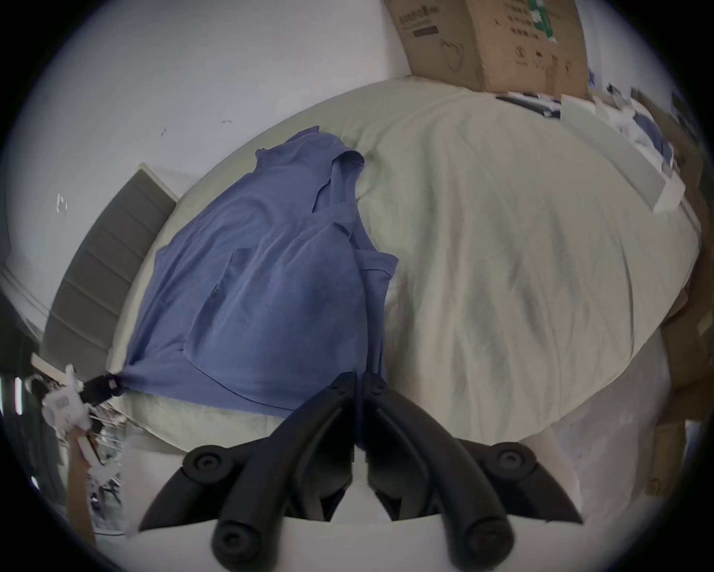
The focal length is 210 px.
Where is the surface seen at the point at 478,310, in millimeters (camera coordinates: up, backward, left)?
(-17, -134, -87)

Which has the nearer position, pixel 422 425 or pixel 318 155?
pixel 422 425

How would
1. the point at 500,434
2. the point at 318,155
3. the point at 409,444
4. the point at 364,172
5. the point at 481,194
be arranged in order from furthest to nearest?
1. the point at 318,155
2. the point at 364,172
3. the point at 481,194
4. the point at 500,434
5. the point at 409,444

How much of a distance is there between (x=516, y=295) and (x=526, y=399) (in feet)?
0.245

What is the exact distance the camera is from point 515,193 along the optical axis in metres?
0.166

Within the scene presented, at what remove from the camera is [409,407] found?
7.2cm

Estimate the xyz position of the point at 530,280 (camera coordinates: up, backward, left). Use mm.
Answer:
(4, -128, -134)

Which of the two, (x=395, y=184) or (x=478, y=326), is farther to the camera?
(x=395, y=184)

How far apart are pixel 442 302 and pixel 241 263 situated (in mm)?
236

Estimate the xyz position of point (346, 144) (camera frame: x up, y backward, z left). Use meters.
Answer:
(0.253, -0.325, 0.018)

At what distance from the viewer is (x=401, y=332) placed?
0.148m

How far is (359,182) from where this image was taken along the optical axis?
0.247 metres

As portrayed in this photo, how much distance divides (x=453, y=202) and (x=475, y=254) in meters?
0.064

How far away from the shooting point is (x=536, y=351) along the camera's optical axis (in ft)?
0.349

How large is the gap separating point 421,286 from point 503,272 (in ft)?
0.224

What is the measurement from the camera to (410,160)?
0.239 metres

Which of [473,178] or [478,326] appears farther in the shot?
[473,178]

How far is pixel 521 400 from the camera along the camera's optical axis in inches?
3.83

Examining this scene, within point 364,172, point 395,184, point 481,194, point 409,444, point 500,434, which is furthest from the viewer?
point 364,172

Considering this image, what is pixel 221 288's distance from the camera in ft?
0.766

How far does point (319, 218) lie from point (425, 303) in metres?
0.145

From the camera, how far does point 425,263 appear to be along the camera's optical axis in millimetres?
165

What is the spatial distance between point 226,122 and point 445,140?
109.8 centimetres
